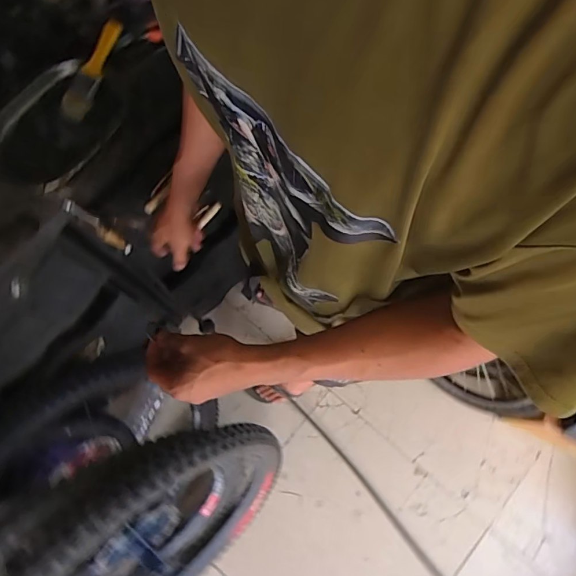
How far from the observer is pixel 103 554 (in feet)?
3.00

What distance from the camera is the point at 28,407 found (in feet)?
2.59

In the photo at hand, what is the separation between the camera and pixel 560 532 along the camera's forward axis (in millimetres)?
1301

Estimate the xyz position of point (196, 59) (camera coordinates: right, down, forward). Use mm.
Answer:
(-61, -152, 299)

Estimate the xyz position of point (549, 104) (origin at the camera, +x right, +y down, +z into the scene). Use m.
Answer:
(0.091, -0.064, 0.158)

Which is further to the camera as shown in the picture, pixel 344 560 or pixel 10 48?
pixel 344 560

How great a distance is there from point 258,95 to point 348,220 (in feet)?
0.30

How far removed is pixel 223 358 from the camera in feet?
1.51

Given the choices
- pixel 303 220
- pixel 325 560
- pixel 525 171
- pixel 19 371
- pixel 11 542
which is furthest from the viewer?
pixel 325 560

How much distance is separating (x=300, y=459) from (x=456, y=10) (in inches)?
52.97

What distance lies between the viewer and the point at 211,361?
46.1 centimetres

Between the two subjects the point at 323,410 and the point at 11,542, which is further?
the point at 323,410

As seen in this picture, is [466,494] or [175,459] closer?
[175,459]

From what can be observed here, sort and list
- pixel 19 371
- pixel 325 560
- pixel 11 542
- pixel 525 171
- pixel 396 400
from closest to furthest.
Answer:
pixel 525 171 < pixel 11 542 < pixel 19 371 < pixel 325 560 < pixel 396 400

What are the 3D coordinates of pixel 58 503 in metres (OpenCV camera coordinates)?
(-0.378, 0.354, 0.725)

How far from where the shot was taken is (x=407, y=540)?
1.29 meters

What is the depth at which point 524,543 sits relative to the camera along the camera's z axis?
1.29m

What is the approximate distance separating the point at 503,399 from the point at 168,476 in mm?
937

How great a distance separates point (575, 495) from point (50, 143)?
1.61m

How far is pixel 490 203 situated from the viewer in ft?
0.63

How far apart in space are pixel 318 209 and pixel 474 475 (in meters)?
1.34

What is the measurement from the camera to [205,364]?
46.1 cm

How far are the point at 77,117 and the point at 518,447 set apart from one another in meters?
1.44
